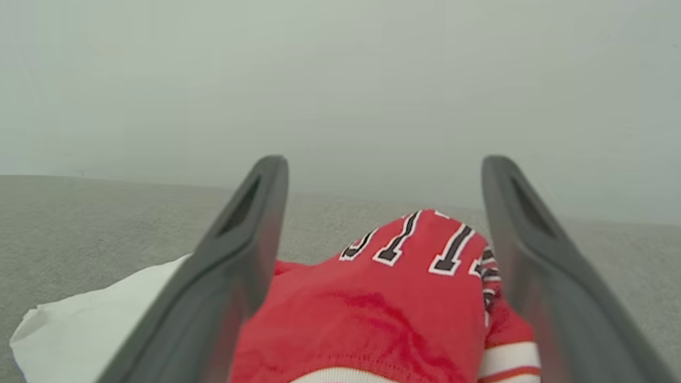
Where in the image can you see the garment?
(371, 329)

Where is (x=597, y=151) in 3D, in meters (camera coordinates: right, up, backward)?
(0.308, 0.047, -0.561)

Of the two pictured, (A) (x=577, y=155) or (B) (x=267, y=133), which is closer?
(A) (x=577, y=155)

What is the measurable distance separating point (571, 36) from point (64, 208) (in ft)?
1.852

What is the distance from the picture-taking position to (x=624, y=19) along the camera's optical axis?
489 millimetres

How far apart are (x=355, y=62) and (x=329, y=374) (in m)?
0.462

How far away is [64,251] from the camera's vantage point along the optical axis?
0.423 metres

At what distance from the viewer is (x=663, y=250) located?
0.366 meters

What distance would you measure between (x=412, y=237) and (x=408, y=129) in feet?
1.236

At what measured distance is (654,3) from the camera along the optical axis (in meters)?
0.473

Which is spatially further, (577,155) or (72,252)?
(577,155)

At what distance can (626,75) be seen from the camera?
514mm

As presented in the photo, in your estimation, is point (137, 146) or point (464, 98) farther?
point (137, 146)

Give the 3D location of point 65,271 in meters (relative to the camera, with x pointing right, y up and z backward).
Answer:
(-0.210, -0.060, -0.394)

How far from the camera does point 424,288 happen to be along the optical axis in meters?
0.232

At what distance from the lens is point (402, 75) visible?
1.949 feet

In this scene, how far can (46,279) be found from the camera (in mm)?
387

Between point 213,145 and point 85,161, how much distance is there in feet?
0.829
